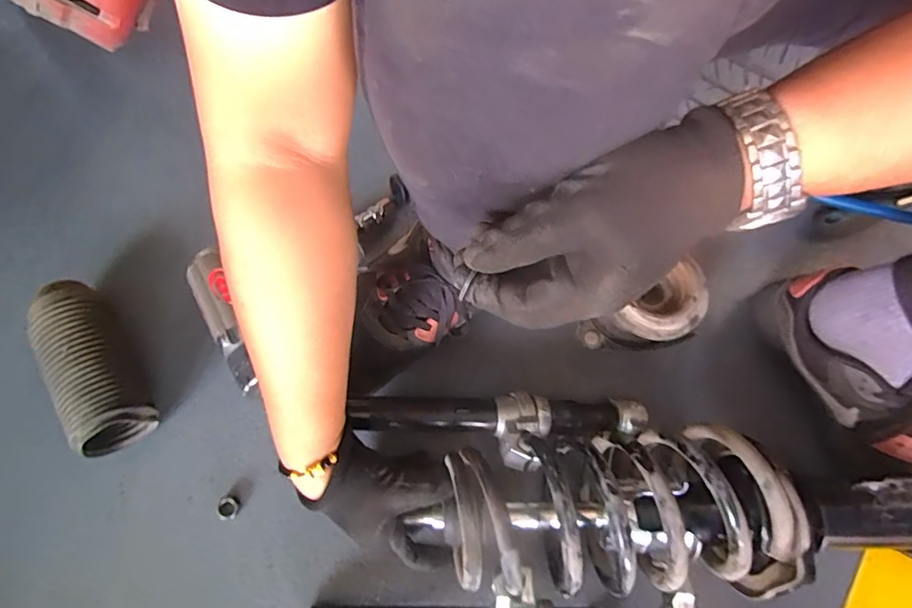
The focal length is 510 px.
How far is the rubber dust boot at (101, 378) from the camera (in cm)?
48.4
